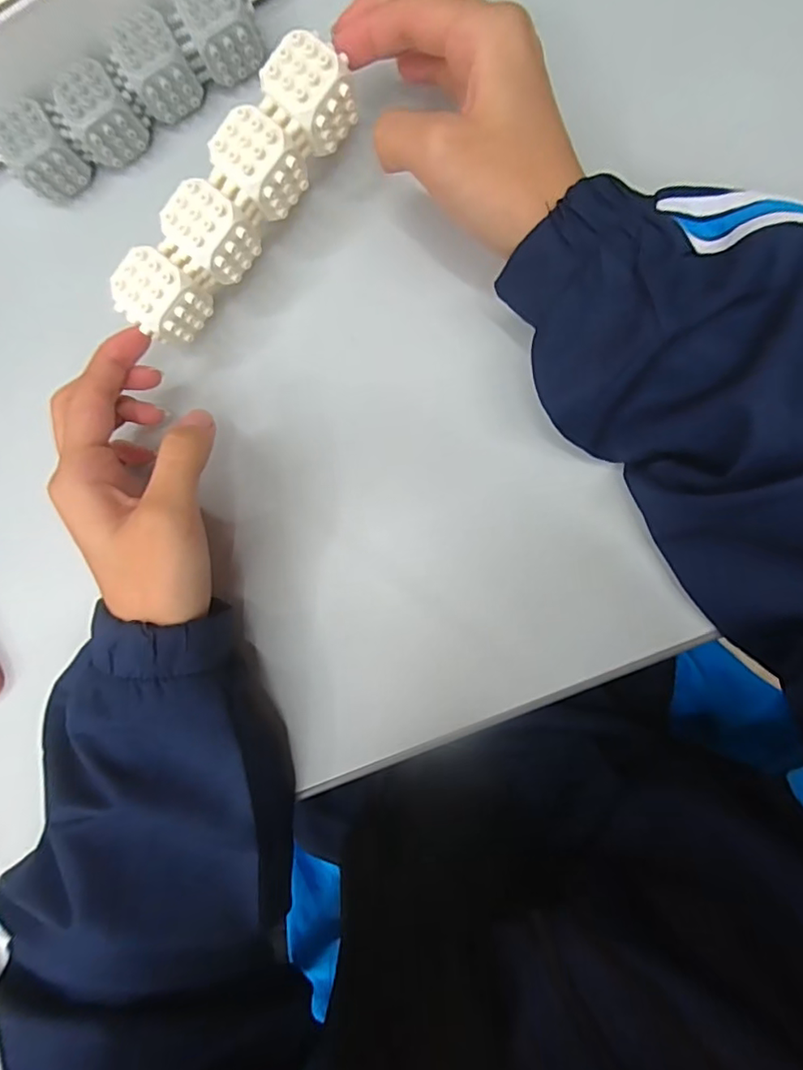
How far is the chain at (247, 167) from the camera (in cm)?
24.6
